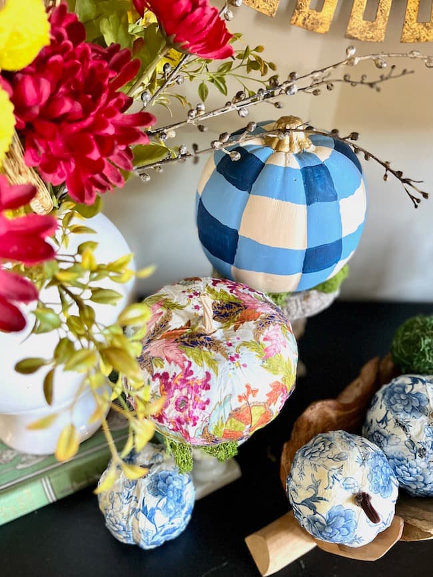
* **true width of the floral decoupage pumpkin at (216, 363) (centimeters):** 14.7
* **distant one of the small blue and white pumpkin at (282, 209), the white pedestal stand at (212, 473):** white pedestal stand
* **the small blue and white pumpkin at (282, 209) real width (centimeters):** 16.3
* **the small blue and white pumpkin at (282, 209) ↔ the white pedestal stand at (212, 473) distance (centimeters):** 30.0
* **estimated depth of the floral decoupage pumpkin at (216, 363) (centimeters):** 64.6
